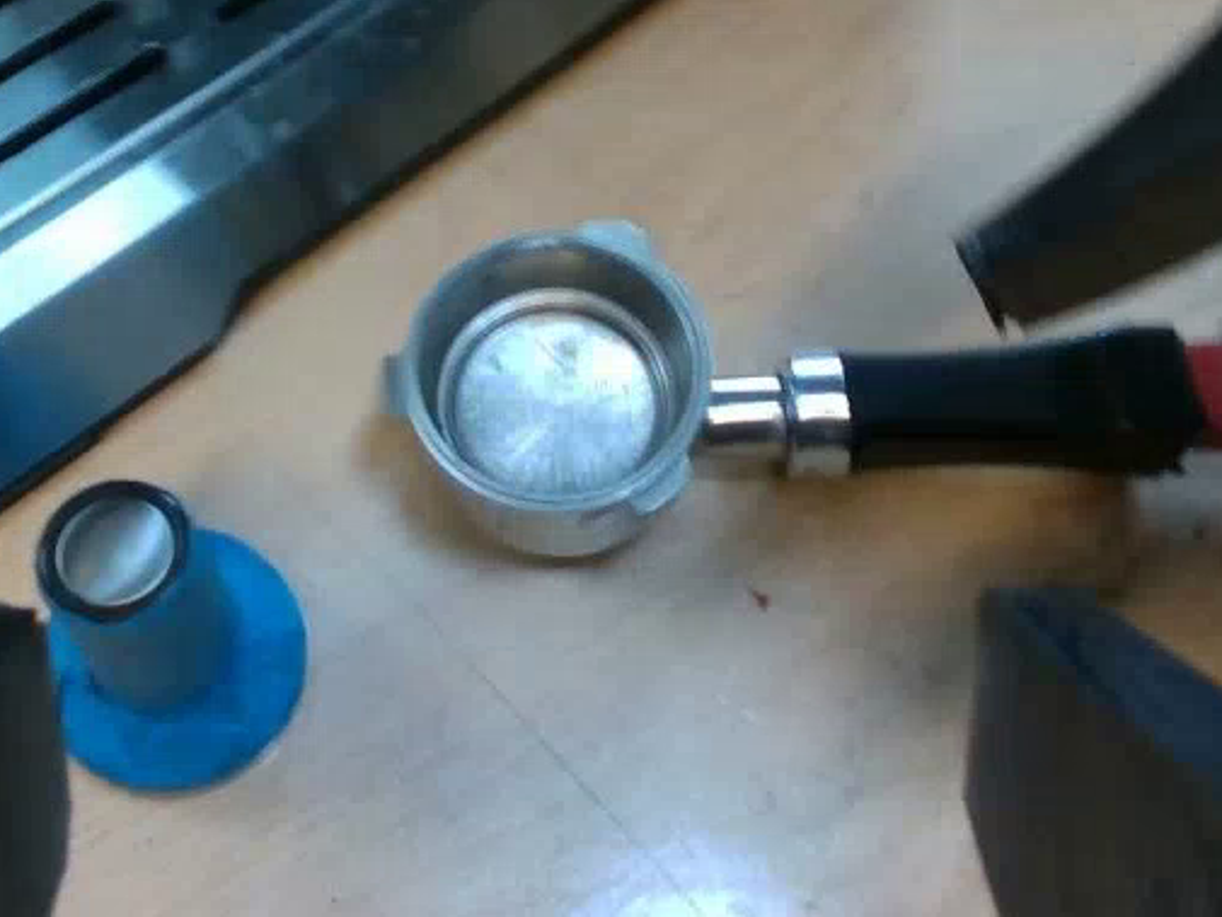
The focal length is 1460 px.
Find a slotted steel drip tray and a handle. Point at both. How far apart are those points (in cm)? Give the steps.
Slotted steel drip tray: pixel (71, 35), depth ≈ 29.2 cm
Handle: pixel (1102, 402), depth ≈ 29.4 cm
Gap in the image plane ≈ 21.7 cm
Depth gap = 29.4 - 29.2 = 0.2 cm
Total distance = √(gap in the image plane² + depth gap²) = √(21.7² + 0.2²) = 21.7 cm
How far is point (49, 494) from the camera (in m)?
0.31
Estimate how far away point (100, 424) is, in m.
0.31
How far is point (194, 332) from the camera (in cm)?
30.1
